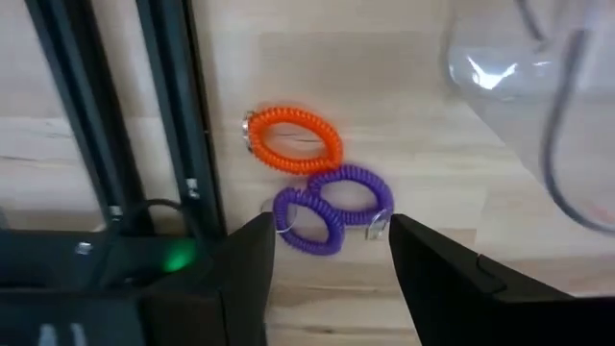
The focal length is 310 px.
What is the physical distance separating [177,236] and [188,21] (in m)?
0.13

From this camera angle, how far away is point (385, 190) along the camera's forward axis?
202mm

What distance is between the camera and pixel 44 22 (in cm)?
15.8

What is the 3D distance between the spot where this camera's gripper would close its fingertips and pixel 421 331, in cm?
4.0

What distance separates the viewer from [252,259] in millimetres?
75

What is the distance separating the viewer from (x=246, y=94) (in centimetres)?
18.3

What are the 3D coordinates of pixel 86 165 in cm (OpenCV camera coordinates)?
(-13.8, -0.6, 19.0)

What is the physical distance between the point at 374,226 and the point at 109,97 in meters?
0.18

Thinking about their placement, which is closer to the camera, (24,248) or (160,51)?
(160,51)

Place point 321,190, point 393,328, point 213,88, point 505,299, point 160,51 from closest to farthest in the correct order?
point 505,299 < point 160,51 < point 213,88 < point 321,190 < point 393,328

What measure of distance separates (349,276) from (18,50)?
0.25m

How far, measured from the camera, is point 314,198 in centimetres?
19.9

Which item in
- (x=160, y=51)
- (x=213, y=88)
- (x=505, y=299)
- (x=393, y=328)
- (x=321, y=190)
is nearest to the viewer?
(x=505, y=299)

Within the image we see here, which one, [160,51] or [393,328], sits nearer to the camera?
[160,51]

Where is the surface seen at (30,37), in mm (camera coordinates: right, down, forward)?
(-156, -77, 172)

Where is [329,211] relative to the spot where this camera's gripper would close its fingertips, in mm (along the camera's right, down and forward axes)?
(2, 4, 89)

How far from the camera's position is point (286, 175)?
20.3 centimetres

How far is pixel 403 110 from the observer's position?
0.18 metres

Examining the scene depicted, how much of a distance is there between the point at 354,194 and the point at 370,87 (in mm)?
69

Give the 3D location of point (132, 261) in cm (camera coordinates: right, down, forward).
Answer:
(-12.1, 5.9, 21.0)

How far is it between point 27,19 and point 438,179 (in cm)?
25.3

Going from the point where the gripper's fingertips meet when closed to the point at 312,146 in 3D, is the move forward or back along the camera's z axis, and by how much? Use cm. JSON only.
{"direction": "forward", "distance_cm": 8.5}

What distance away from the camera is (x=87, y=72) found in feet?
0.56

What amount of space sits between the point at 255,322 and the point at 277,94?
0.13 meters

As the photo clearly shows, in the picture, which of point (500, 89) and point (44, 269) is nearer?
point (500, 89)

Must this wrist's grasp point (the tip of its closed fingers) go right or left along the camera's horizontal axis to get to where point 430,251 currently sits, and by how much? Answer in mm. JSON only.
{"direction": "right", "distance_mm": 21}

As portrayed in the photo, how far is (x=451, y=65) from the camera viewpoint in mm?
169
